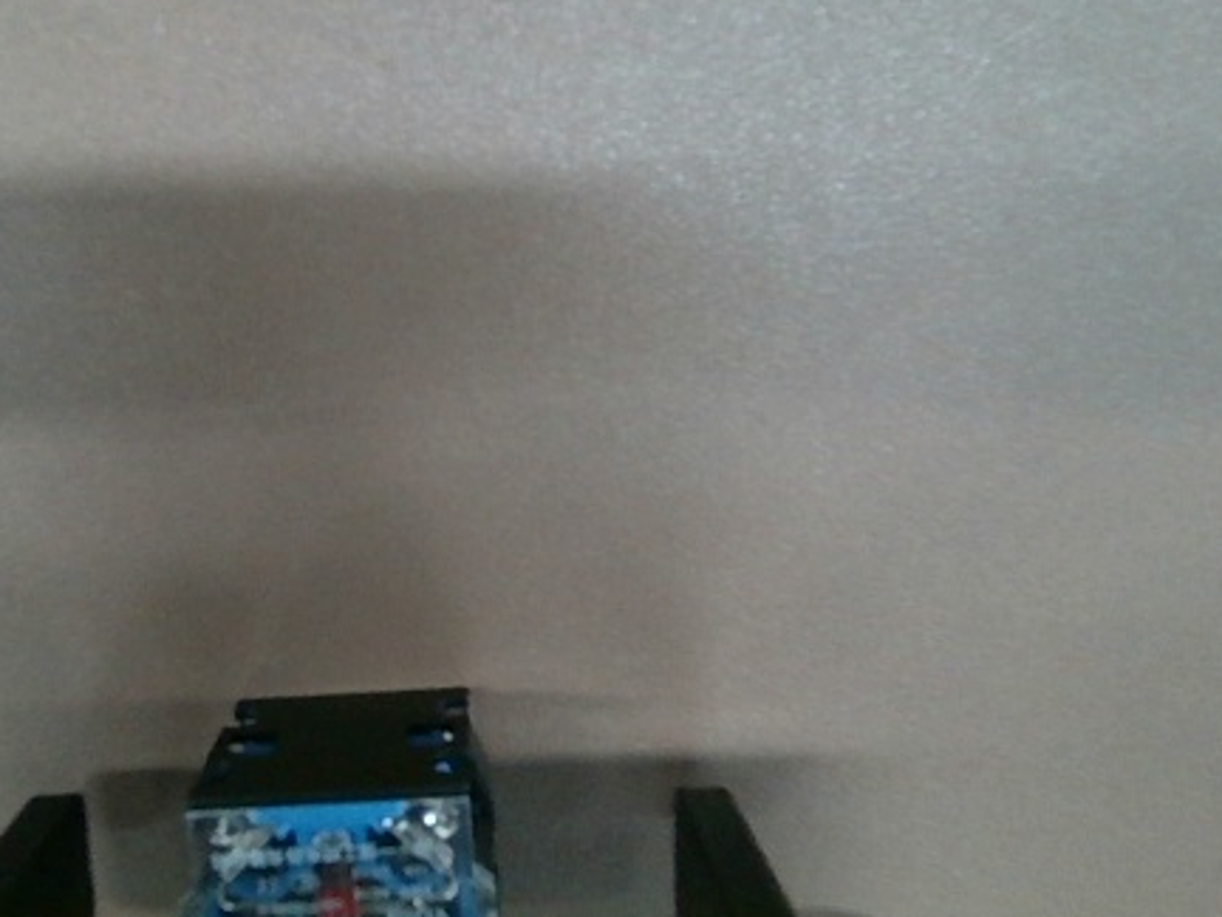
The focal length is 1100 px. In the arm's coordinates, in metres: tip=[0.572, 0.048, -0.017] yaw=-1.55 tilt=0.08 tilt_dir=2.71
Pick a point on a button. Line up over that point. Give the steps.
Button: pixel (346, 873)
Where the gripper would land: (381, 819)
Gap right in the image ≈ 0.000 m
Gap up in the image ≈ 0.016 m, ignoring height (the point only appears below the landing spot because of the viewpoint)
Image right, in the arm's axes = (cos(yaw), sin(yaw)) = (cos(-1.55), sin(-1.55)) = (0.021, -1.000)
Image up, in the arm's axes = (-sin(yaw), cos(yaw)) = (1.000, 0.021)
Move = gap right × image right + gap up × image up = 0.000 × (0.021, -1.000) + 0.016 × (1.000, 0.021) = (0.016, 0.000) m
Target = tip + move = (0.572, 0.048) + (0.016, 0.000) = (0.588, 0.048) m
Length of the move = √(0.016² + 0.000²) = 0.016 m
Already lined up (within 0.02 m)? 0.016 < 0.02, so yes
